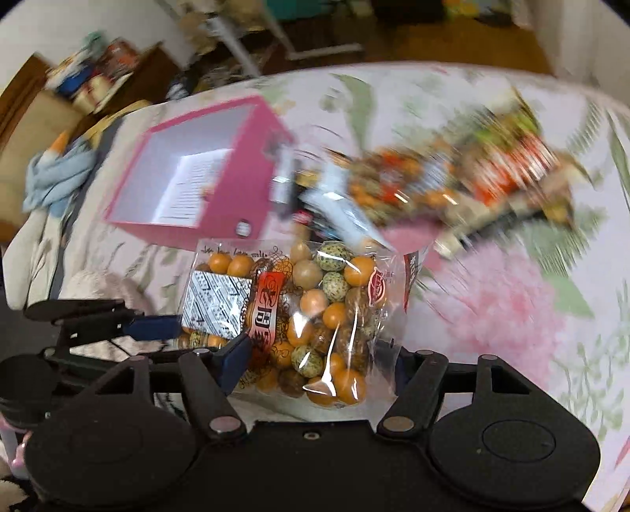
Q: Now find how far the surface at (378,238) is from the surface at (192,188).
A: 37.1 cm
Q: Distance of the surface at (192,188) from the lens?
A: 49.5 cm
Q: In this photo, does the surface at (378,238) lie less than 19 cm from the point the shot was taken from? (yes/no)
A: No
Q: please estimate depth for the surface at (317,24)
A: 107.3 cm
Q: checking depth order, the surface at (271,195) or the surface at (338,455) nearer the camera?
A: The surface at (338,455)
Q: Find the distance between the surface at (183,61) and the camera.
A: 141.2 cm
